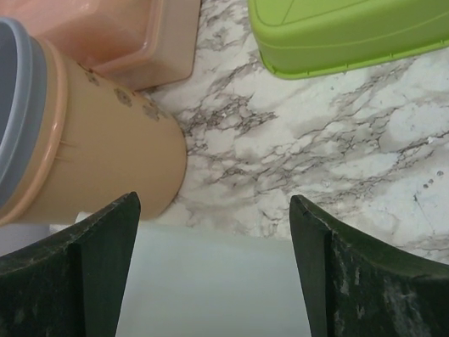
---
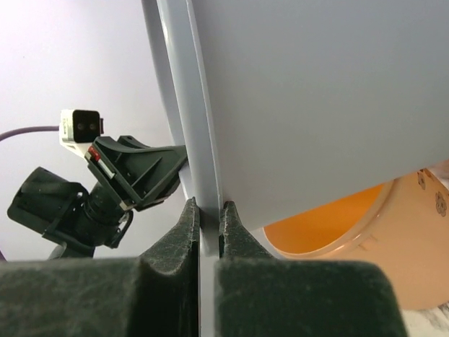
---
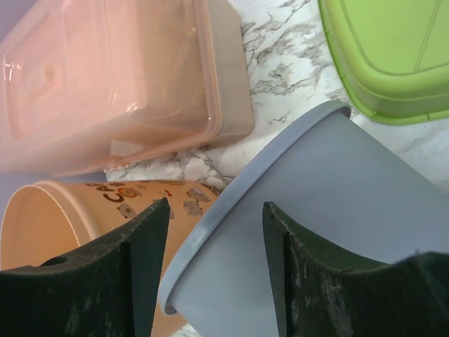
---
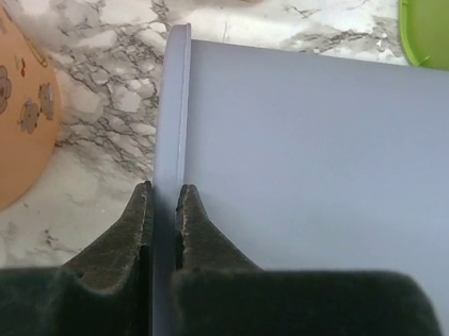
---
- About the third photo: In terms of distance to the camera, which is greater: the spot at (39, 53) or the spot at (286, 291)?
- The spot at (39, 53) lies farther out.
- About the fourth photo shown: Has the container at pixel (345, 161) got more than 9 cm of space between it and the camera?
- yep
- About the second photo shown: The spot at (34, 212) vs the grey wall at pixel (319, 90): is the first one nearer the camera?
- nope
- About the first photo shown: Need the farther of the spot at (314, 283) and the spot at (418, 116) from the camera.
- The spot at (418, 116) is further away.
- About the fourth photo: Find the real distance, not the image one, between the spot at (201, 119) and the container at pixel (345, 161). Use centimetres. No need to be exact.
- They're about 5 cm apart.
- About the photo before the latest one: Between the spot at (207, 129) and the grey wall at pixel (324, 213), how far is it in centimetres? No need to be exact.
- They're about 18 cm apart.
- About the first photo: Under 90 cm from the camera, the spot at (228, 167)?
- yep
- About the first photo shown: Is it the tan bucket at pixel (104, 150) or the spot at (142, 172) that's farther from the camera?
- Farther: the spot at (142, 172)
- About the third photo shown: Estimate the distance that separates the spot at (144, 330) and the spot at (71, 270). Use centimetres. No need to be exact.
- About 6 cm.
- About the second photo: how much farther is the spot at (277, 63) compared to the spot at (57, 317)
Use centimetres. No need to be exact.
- My estimate is 9 cm.
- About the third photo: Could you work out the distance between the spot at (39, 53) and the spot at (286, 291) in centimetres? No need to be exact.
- It comes to 41 cm.
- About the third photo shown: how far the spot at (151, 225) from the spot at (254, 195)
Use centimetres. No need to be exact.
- About 7 cm, straight-line.
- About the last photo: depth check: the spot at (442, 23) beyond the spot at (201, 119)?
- yep
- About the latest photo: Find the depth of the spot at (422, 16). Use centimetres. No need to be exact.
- Maybe 38 cm.
